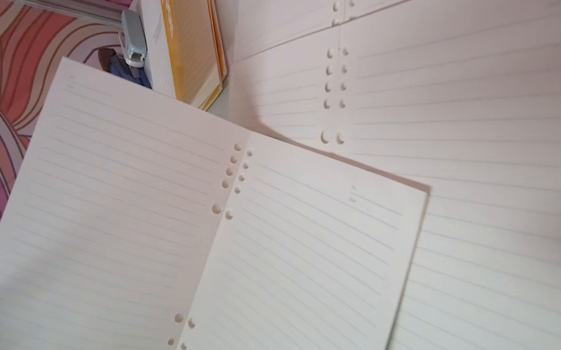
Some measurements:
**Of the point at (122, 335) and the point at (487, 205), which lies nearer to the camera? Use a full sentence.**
The point at (122, 335) and the point at (487, 205) differ in depth, and the closer of them is the point at (487, 205).

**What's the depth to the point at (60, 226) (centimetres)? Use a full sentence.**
The point at (60, 226) has a depth from the camera of 25.4 cm.

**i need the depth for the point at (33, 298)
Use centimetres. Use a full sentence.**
The point at (33, 298) has a depth from the camera of 25.4 cm.

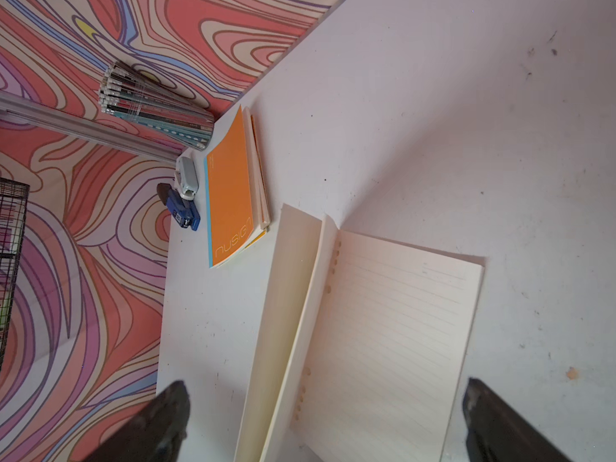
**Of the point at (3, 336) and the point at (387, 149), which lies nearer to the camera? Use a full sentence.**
The point at (3, 336) and the point at (387, 149) differ in depth, and the closer of them is the point at (387, 149).

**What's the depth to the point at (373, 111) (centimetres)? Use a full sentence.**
The point at (373, 111) has a depth from the camera of 30.2 cm.

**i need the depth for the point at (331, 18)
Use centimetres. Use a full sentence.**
The point at (331, 18) has a depth from the camera of 38.1 cm.

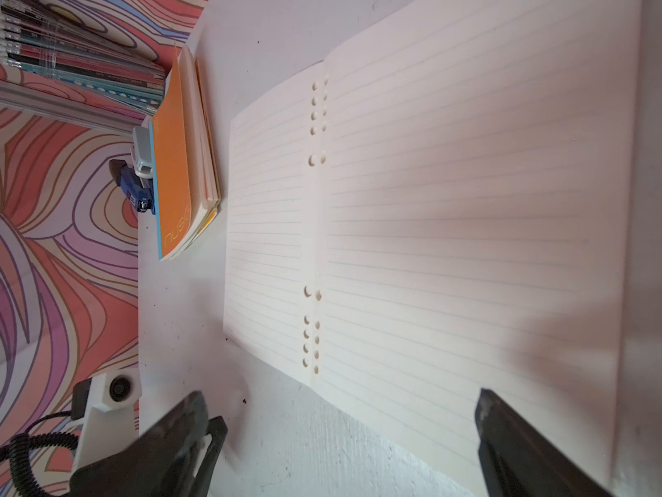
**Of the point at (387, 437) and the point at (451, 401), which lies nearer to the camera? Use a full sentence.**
The point at (387, 437) and the point at (451, 401) differ in depth, and the closer of them is the point at (451, 401).

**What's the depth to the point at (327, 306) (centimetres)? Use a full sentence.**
The point at (327, 306) has a depth from the camera of 18.6 cm.

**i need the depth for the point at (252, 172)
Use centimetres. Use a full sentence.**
The point at (252, 172) has a depth from the camera of 26.5 cm.

